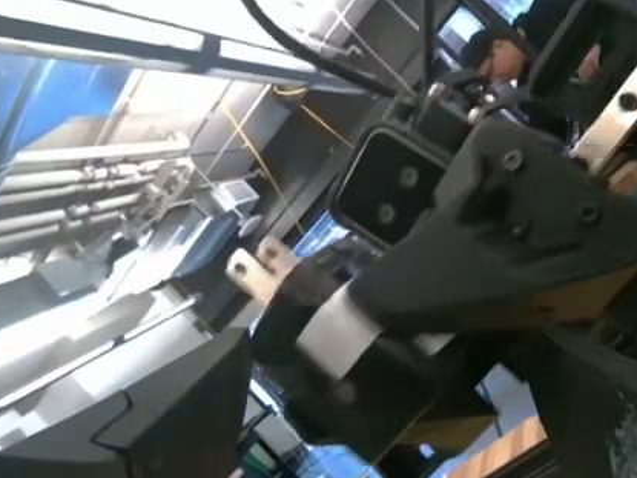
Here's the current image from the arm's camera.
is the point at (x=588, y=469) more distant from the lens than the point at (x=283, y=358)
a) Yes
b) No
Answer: b) No
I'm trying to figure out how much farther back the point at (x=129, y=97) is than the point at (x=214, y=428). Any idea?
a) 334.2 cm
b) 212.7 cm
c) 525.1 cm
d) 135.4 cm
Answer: a) 334.2 cm
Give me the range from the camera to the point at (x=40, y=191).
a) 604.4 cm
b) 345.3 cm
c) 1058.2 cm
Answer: b) 345.3 cm
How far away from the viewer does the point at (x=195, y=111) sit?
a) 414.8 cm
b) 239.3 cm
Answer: a) 414.8 cm
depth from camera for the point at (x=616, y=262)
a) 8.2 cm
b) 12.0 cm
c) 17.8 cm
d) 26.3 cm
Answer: b) 12.0 cm
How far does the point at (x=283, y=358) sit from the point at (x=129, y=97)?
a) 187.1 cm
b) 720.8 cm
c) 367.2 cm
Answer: c) 367.2 cm
